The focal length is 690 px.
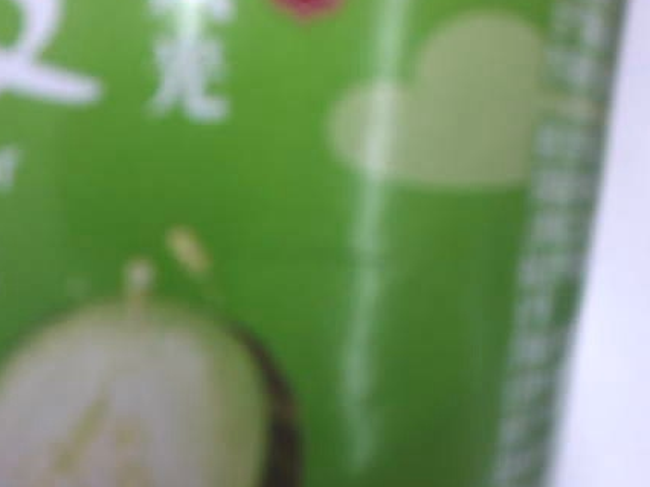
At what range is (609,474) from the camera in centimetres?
24.2

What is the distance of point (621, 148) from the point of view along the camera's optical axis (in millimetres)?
261

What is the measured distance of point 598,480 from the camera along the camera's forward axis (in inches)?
9.52

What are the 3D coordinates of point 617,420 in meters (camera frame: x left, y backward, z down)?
(-0.100, -0.244, 0.061)

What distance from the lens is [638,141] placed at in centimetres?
26.1

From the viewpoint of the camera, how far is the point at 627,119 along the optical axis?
262 millimetres

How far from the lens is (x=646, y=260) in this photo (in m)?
0.253

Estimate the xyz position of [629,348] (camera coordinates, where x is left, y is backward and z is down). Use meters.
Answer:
(-0.105, -0.248, 0.037)

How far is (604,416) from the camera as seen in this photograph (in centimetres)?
24.5

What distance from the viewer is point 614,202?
258 mm

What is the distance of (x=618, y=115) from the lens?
263mm
